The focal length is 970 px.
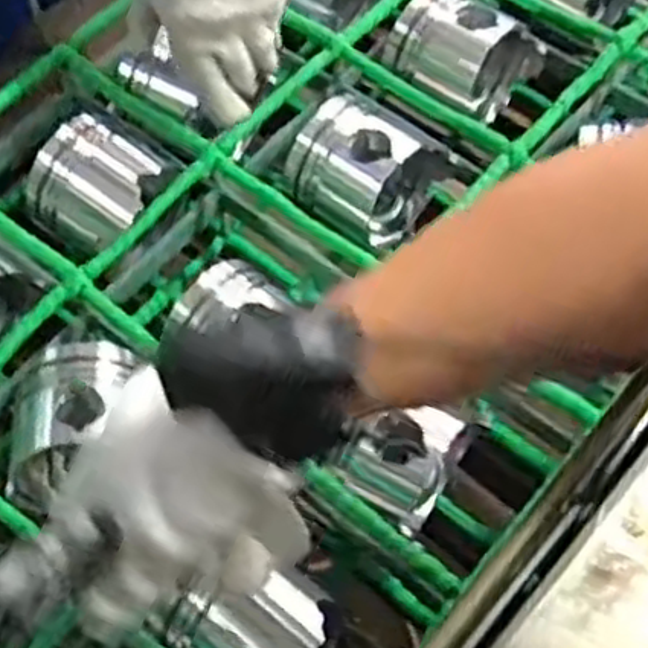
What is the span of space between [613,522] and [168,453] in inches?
13.25

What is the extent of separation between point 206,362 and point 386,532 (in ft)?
0.768

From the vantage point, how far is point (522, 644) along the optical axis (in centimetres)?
55.7

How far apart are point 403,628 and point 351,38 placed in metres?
0.428

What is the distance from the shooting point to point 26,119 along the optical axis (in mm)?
743

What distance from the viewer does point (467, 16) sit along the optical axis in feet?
2.405

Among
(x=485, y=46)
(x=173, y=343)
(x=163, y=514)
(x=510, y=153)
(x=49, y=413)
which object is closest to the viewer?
(x=173, y=343)

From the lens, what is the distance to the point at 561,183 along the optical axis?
14.28 inches

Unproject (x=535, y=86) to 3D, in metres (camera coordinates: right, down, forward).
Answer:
(0.166, -0.187, 0.787)

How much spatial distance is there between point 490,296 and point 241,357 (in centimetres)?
9.1

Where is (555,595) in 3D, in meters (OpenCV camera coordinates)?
(0.136, 0.161, 0.574)

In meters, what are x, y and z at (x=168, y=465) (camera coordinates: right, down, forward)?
(-0.061, 0.056, 0.373)

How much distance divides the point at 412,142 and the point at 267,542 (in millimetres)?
329

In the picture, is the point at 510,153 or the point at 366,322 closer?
the point at 366,322

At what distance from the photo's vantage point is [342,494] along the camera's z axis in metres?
0.536

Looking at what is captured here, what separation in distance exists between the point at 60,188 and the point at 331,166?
195 mm

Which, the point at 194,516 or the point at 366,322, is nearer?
the point at 366,322

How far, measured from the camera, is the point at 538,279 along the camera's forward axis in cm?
34.3

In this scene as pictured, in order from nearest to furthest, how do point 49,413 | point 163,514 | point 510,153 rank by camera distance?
point 163,514 → point 49,413 → point 510,153

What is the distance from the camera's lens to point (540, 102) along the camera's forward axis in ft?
2.619

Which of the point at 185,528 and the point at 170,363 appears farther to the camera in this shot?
the point at 185,528

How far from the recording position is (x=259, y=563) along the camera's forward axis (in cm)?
43.7

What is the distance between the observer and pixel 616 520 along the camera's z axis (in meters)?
0.601
